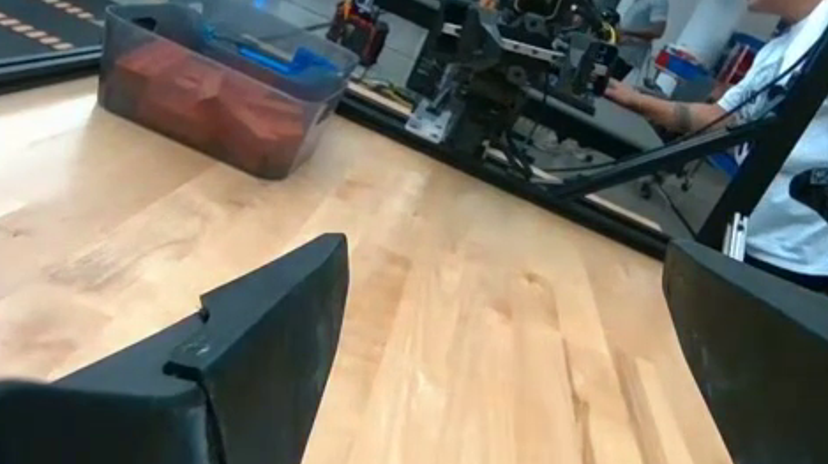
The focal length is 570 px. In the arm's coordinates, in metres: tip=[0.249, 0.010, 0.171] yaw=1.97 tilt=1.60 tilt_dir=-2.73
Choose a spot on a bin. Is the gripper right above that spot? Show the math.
Bin: at (219, 74)
Going straight down, the gripper lands: below the picture
Error right in the picture: about -0.192 m
Error up in the picture: about 0.384 m
Picture right, in the arm's axes = (cos(yaw), sin(yaw)) = (cos(1.97), sin(1.97)) = (-0.389, 0.921)
Picture up, in the arm's axes = (-sin(yaw), cos(yaw)) = (-0.921, -0.389)
Move = error right * picture right + error up * picture up = -0.192 * (-0.389, 0.921) + 0.384 * (-0.921, -0.389) = (-0.279, -0.326) m
New position = tip + move = (0.249, 0.010) + (-0.279, -0.326) = (-0.030, -0.316) m
Distance to move = sqrt((-0.279)^2 + (-0.326)^2) = 0.429 m
Lined up (within 0.02 m)? 0.429 >= 0.02, so no
